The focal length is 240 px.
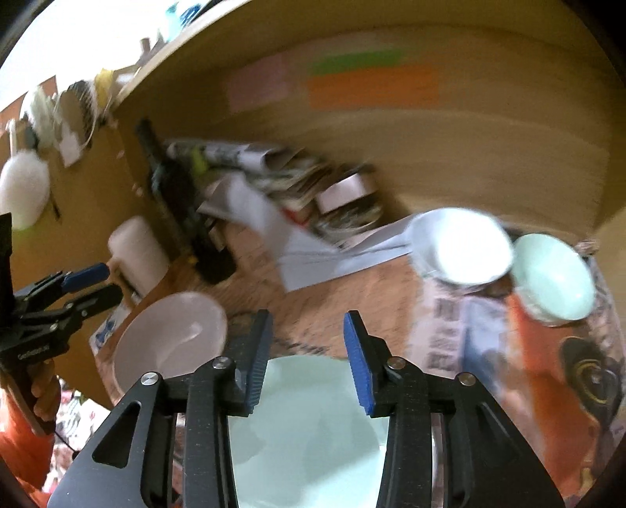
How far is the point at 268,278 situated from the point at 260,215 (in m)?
0.087

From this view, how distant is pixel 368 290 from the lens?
27.8 centimetres

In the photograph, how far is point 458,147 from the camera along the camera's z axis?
252 millimetres

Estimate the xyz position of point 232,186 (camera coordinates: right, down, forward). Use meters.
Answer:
(-0.102, -0.103, 0.317)

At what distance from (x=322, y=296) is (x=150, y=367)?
0.782 feet

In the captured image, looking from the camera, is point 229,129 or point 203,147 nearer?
point 203,147

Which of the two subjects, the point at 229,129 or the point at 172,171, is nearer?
the point at 172,171

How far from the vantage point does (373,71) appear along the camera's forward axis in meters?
0.241

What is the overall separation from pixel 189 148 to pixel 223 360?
0.342m

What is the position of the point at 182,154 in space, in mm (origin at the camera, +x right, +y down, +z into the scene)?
(-190, -163, 317)

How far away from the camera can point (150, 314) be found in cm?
26.4

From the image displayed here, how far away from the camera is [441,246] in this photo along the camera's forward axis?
0.292 m

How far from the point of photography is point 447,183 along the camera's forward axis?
0.961 ft

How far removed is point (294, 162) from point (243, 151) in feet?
0.271

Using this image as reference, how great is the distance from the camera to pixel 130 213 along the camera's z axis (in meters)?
0.323

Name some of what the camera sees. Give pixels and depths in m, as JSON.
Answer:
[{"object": "pale mint-green round plate", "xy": [308, 434], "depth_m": 0.161}]

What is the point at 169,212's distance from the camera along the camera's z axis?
0.943 ft

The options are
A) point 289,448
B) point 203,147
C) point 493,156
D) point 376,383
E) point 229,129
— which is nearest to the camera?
point 376,383
